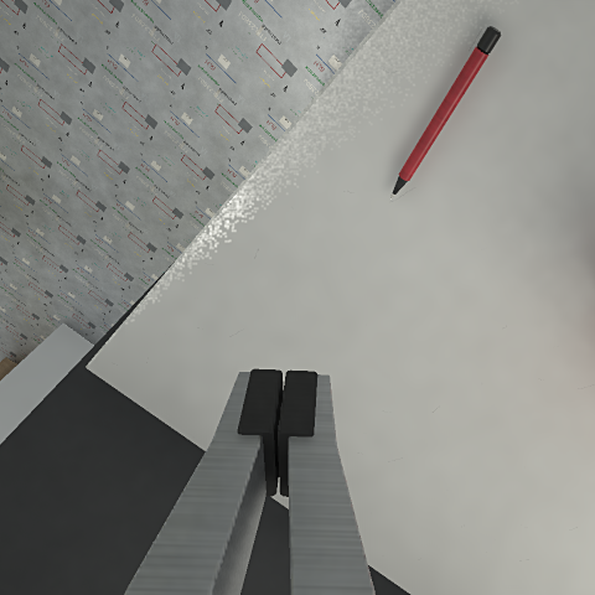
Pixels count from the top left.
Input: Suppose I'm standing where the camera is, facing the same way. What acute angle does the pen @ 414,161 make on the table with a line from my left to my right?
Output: 68 deg.
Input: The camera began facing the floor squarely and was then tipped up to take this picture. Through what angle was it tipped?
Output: 43 deg.
